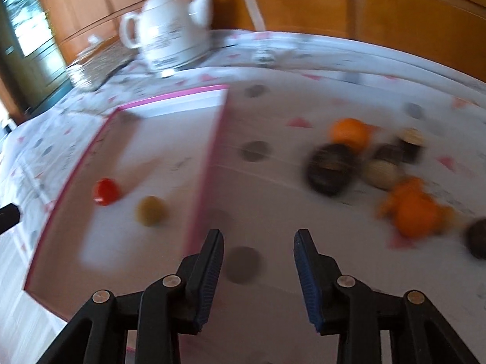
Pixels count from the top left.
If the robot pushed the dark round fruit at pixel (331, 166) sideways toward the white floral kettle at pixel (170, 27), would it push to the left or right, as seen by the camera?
left
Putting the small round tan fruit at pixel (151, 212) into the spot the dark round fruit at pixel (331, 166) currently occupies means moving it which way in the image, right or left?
right
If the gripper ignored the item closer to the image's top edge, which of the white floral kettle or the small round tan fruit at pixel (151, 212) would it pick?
the small round tan fruit
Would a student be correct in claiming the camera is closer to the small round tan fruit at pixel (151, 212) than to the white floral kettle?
yes
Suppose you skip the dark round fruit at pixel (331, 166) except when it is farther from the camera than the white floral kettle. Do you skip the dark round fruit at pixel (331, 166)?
yes
